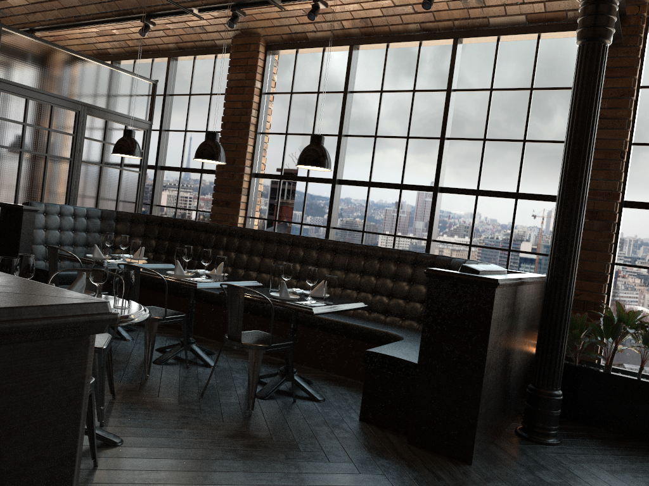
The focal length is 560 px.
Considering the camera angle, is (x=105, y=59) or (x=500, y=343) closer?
(x=500, y=343)

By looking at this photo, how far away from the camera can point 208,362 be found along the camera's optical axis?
488 cm

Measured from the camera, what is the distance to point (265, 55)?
7.03 m

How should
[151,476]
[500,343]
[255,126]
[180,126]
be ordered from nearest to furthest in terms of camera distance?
[151,476], [500,343], [255,126], [180,126]

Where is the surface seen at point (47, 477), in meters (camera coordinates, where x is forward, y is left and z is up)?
(0.95, 0.47, -0.39)

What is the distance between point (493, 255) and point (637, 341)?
4.78ft

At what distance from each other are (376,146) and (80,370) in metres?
5.56

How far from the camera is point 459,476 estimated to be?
3241 mm

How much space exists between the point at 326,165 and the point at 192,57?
4.36 metres

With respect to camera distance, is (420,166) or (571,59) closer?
(571,59)

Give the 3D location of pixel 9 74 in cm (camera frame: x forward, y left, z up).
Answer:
(621, 348, 187)

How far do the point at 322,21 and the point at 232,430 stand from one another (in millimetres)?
4698

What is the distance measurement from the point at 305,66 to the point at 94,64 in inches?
105

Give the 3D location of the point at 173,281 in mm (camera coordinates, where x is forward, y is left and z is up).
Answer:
(4588, 1234, -318)

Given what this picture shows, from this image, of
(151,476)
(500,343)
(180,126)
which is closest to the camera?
(151,476)

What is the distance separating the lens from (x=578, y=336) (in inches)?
182

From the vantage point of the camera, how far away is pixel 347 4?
592 centimetres

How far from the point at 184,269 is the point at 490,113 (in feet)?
11.1

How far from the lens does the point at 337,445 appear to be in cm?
348

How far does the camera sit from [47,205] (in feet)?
20.7

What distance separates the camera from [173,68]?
7.96 meters

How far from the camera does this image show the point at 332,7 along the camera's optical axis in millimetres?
6028

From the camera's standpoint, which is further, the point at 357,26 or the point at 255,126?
the point at 255,126
